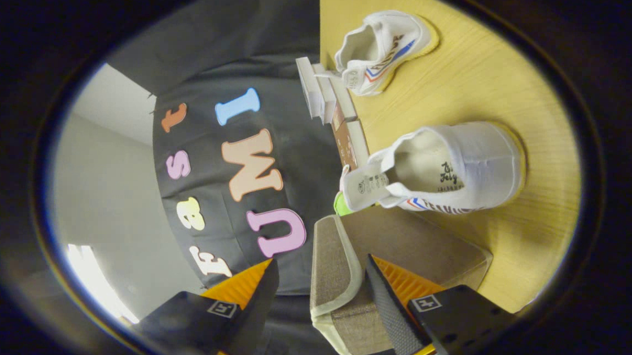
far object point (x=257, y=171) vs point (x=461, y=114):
Point (x=257, y=171)
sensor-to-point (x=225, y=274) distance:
102 centimeters
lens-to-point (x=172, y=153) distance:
96 centimeters
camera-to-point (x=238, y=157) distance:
94 centimeters
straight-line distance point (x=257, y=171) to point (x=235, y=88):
63 centimeters
